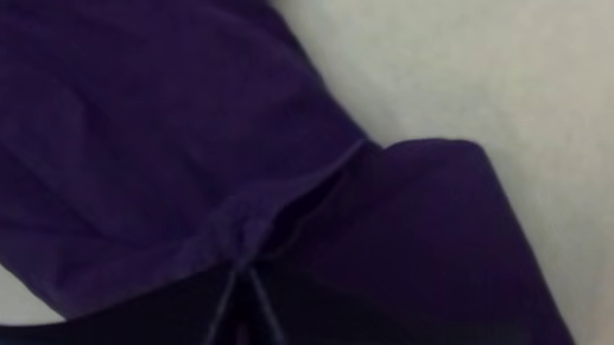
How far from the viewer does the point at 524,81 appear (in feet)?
0.618

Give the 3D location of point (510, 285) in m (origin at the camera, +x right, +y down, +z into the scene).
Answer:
(0.086, 0.046, 0.151)

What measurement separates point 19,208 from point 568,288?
279 millimetres

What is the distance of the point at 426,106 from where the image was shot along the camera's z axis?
0.189 metres

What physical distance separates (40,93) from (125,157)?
0.063 m

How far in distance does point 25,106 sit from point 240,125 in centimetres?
11.6

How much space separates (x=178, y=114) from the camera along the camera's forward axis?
16.7 cm

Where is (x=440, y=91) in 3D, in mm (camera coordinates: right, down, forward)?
(66, -39, 190)

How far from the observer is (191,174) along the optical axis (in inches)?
6.47

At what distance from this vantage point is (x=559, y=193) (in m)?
0.179

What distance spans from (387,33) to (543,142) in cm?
9.8

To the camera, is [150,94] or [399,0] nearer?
[150,94]

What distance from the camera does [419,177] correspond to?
0.510ft

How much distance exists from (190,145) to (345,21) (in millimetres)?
100

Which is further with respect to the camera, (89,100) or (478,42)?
(478,42)

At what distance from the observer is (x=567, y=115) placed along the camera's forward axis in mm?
185

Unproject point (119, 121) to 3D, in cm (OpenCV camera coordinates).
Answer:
(-8.4, -2.3, 16.9)

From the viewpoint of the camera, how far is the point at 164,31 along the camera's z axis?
0.164m

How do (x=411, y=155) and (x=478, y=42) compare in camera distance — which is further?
(x=478, y=42)

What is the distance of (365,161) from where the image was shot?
0.156 meters

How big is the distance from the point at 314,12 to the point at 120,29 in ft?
0.318
